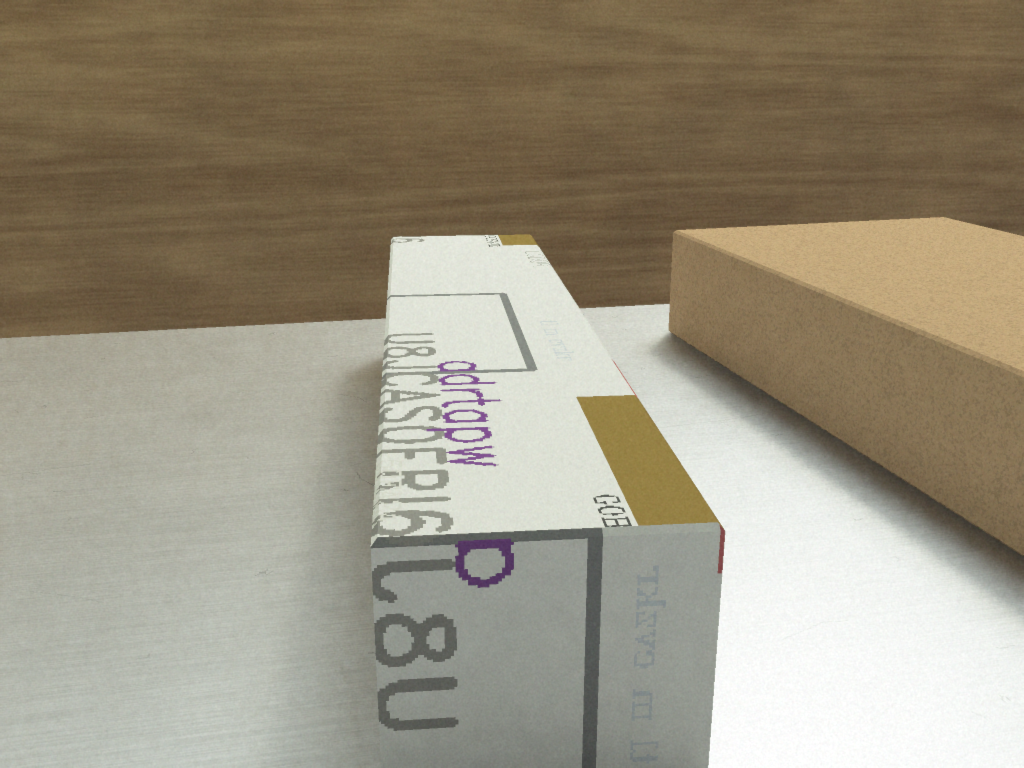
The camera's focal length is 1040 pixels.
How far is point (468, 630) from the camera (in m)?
0.12
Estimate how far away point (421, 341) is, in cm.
20.0
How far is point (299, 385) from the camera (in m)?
0.29
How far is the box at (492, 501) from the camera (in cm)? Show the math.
Real size ≈ 4.2 cm
Edges: (374, 501), (705, 501)
Apparent size = 705 - 374 = 331 px
Distance from the camera = focal length × real size / apparent size = 1040 × 4.2 / 331 = 13.2 cm
